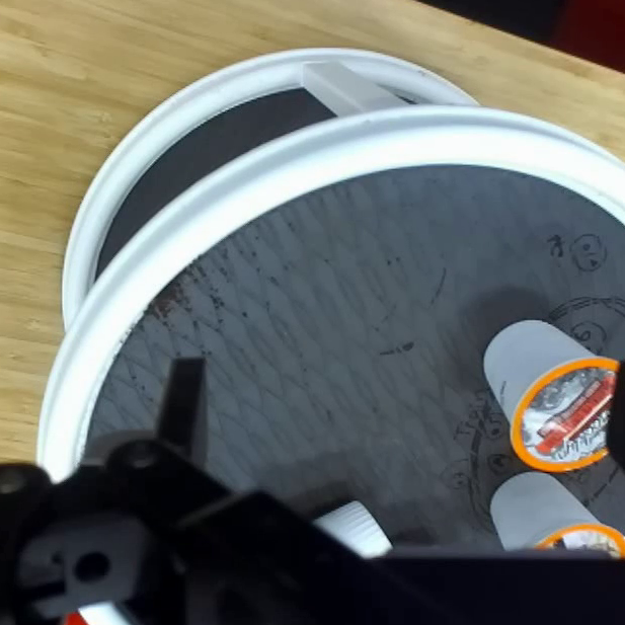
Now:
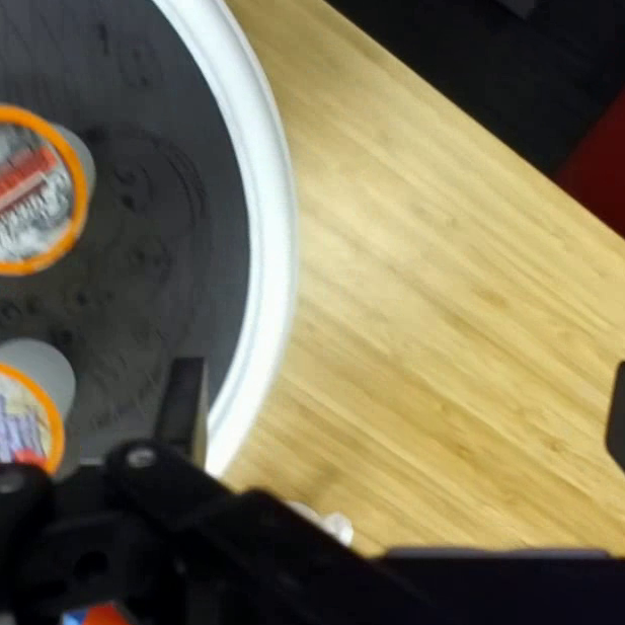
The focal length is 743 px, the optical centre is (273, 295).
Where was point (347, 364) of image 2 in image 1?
hidden
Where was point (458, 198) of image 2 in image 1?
out of view
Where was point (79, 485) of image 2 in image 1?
on the gripper
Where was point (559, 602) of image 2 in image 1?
on the gripper
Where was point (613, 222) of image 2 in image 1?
out of view
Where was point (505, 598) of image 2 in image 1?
on the gripper
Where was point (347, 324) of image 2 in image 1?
hidden
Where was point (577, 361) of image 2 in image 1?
out of view
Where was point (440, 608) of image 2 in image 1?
on the gripper
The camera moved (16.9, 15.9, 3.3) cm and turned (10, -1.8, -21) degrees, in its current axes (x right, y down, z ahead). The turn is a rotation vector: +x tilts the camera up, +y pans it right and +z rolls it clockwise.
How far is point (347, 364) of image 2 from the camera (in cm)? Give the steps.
In image 1: hidden, so can't triangulate
Depth by eye ~ 48.6 cm
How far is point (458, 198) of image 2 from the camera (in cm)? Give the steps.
In image 1: out of view, so can't triangulate
Depth by eye ~ 45.8 cm
